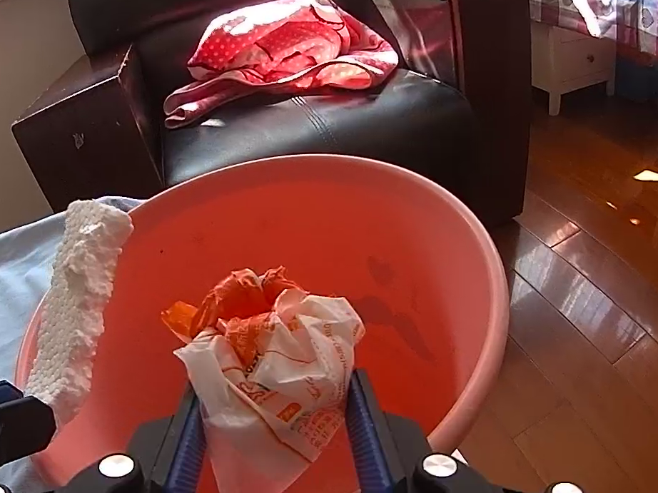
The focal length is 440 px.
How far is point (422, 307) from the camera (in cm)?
25.4
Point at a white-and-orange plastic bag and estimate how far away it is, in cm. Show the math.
Location: (266, 354)
Edge pixels: (202, 405), (353, 356)
Apparent size = sqrt((353 - 202)**2 + (405 - 356)**2) = 159 px
Actual size ~ 4.2 cm
Distance from the camera = focal length * actual size / apparent size = 440 * 4.2 / 159 = 11.6 cm
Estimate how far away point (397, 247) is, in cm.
25.0
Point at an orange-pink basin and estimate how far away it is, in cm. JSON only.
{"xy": [369, 232], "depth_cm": 26.2}
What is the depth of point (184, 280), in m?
0.28
